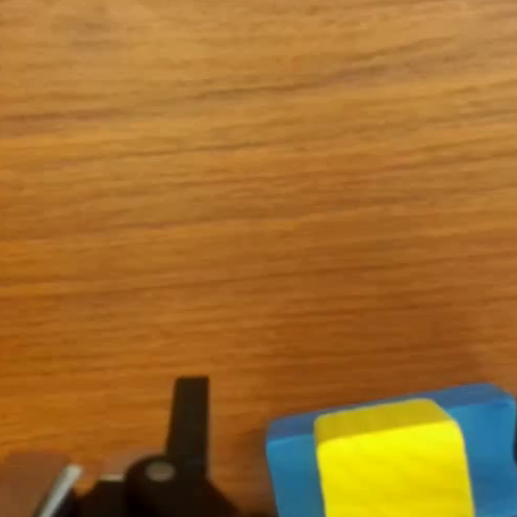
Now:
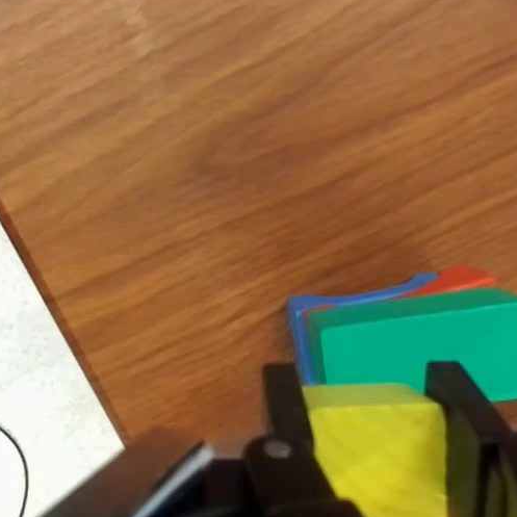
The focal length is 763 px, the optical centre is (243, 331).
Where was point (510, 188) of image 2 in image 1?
[3, 284]
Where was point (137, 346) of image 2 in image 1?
out of view
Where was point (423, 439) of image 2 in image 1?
moved
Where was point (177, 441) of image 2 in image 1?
on the gripper
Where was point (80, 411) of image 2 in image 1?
out of view
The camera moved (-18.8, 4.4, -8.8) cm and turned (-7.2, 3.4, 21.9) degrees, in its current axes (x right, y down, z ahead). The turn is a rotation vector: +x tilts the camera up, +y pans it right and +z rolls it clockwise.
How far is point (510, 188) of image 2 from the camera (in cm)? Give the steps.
In image 1: (3, 284)
Lens distortion: small
Corrected for the turn = (3, 284) rotated by (7.2, -3.4, -21.9) degrees = (-68, 292)
Disparity in x = -68 − 510 = -578 px
Pixels from centre = -68 − 243 = -311 px
Depth = (focal length × move right − pixels from centre × move ahead) ÷ disparity = (763 × (-18.8) − (-311) × (-8.8)) ÷ (-578) = (-14344.4 − 2736.8) ÷ (-578) = -17081.2 ÷ (-578) = 29.6 cm
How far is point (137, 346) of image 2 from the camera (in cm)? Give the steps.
In image 1: out of view, so can't triangulate
Depth ≈ 30.4 cm
